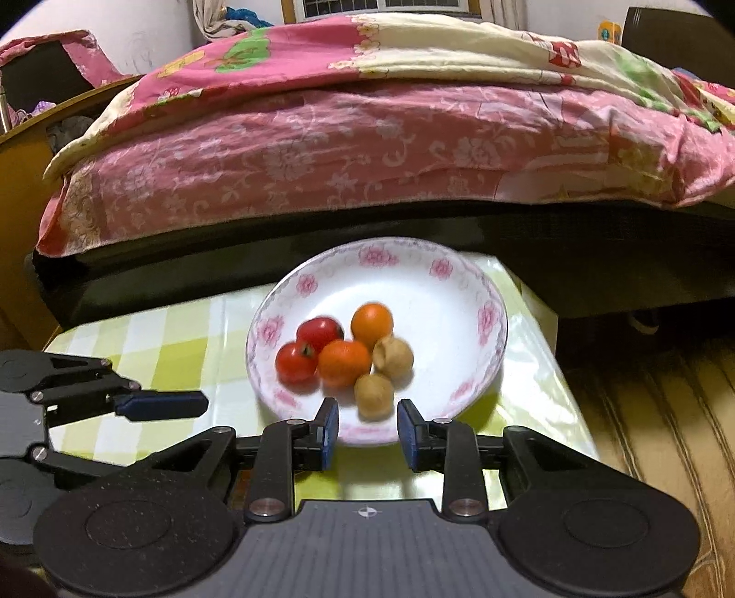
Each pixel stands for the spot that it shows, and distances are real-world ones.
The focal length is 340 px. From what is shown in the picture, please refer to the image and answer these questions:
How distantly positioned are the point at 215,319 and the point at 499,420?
0.261m

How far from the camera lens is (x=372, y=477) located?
0.190m

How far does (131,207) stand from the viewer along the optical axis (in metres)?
0.278

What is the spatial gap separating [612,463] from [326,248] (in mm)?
515

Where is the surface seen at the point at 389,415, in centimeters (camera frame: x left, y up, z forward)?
(-1.2, -5.6, 20.5)

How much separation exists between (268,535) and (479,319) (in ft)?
0.699

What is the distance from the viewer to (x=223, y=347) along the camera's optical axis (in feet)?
0.920

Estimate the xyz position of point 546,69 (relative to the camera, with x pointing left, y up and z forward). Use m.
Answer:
(-0.186, 0.269, 0.248)

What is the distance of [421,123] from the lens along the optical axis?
0.810ft

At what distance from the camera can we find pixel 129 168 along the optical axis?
0.262 m

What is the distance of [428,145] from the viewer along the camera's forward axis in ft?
0.844

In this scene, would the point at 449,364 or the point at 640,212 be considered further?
the point at 640,212

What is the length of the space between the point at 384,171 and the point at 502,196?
108mm

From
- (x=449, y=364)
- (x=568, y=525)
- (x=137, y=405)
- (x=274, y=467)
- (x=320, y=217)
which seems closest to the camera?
(x=568, y=525)

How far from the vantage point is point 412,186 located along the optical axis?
27.8 centimetres

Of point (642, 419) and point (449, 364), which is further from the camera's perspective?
point (642, 419)

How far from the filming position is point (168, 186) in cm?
26.6

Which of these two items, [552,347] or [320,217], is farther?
[552,347]

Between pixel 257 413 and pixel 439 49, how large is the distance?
375 mm

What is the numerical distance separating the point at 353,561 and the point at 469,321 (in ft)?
0.710

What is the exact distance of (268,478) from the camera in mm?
66

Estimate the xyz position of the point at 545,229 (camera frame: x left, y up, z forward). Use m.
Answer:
(-0.173, 0.093, 0.295)

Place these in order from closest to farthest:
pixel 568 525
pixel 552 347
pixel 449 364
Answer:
pixel 568 525 < pixel 449 364 < pixel 552 347
